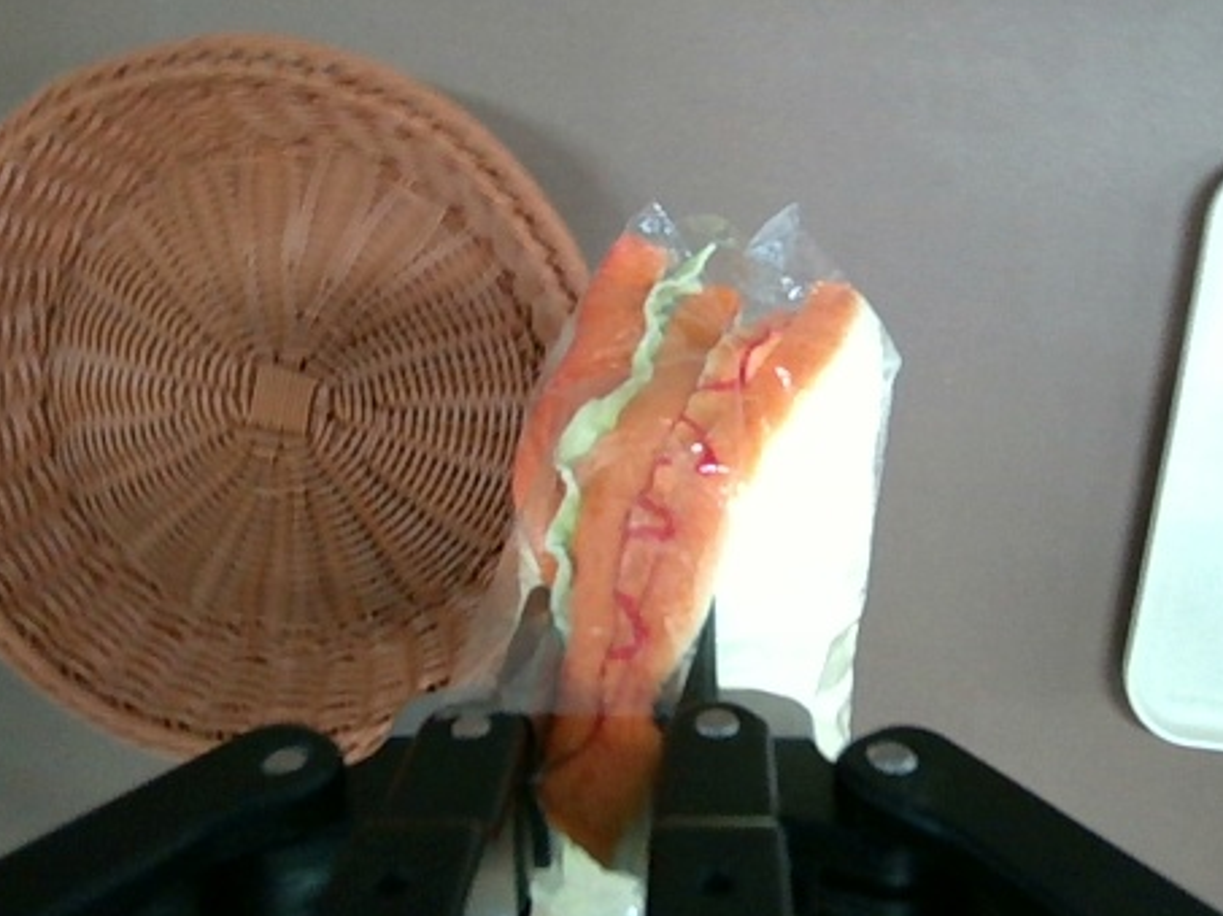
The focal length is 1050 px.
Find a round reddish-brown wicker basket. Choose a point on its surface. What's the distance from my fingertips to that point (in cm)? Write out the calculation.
Where the fingertips would meet: at (626, 641), depth ≈ 16.3 cm
Round reddish-brown wicker basket: at (211, 428), depth ≈ 44.9 cm
Forward = object depth − fingertip depth = 44.9 − 16.3 = 28.6 cm
Right of the fingertips ≈ -19.9 cm
Down from the fingertips ≈ 0.0 cm
Straight-line distance = √(forward² + right² + down²) = √(28.6² + (-19.9)² + 0.0²) = 34.8 cm
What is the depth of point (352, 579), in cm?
45.6
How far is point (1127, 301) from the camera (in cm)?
45.1
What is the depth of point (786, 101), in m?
0.444
